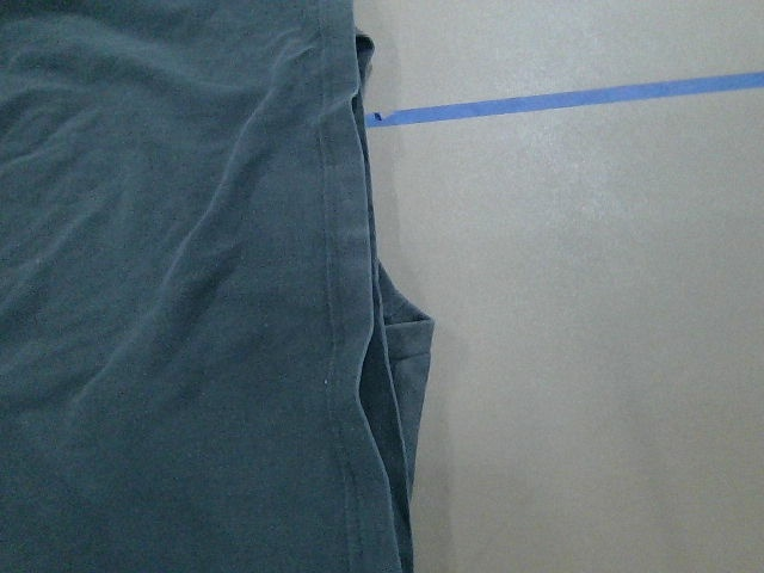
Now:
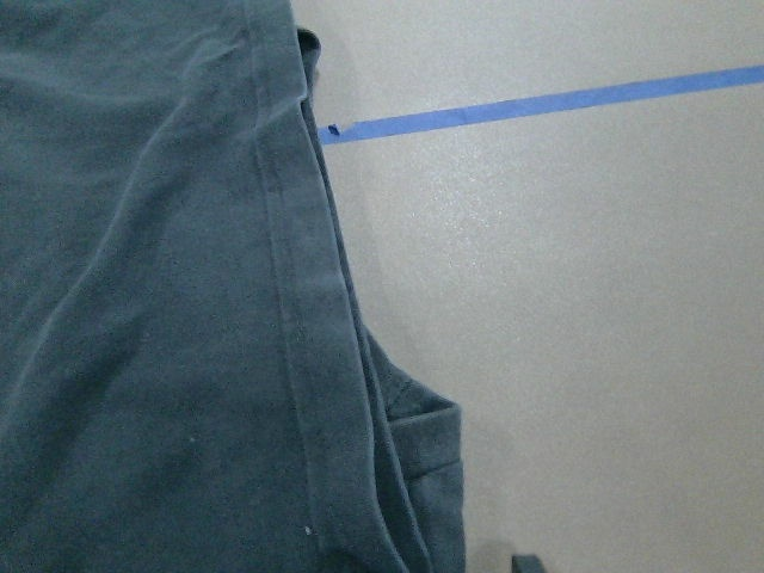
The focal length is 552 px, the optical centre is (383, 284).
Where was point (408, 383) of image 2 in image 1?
[405, 303]
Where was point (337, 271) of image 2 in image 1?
[365, 225]
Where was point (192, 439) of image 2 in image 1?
[267, 325]
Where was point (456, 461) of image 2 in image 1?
[426, 353]
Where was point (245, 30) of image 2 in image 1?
[319, 33]
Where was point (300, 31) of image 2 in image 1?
[358, 36]
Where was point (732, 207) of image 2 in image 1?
[670, 194]
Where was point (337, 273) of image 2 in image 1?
[365, 227]
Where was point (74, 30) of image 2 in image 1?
[195, 26]
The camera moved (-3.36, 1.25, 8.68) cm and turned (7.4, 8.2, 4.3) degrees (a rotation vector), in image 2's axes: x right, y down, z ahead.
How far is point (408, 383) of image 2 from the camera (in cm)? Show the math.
Match in image 1: (405, 303)
Lens distortion: small
Without the rotation = (405, 303) rotated by (-7.4, -8.2, -4.3) degrees = (330, 377)
Parallax in x = 330 - 408 = -78 px
Pixels from centre = 330 - 383 = -53 px
Depth = (focal length * move right - pixels from centre * move ahead) / parallax = (552 * (-3.36) - (-53) * 8.68) / (-78) = (-1854.72 - (-460.04)) / (-78) = -1394.68 / (-78) = 17.9 cm
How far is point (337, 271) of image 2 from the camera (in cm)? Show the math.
Match in image 1: (365, 225)
Lens distortion: small
Without the rotation = (365, 225) rotated by (-7.4, -8.2, -4.3) degrees = (284, 301)
Parallax in x = 284 - 337 = -53 px
Pixels from centre = 284 - 383 = -99 px
Depth = (focal length * move right - pixels from centre * move ahead) / parallax = (552 * (-3.36) - (-99) * 8.68) / (-53) = (-1854.72 - (-859.32)) / (-53) = -995.4 / (-53) = 18.8 cm
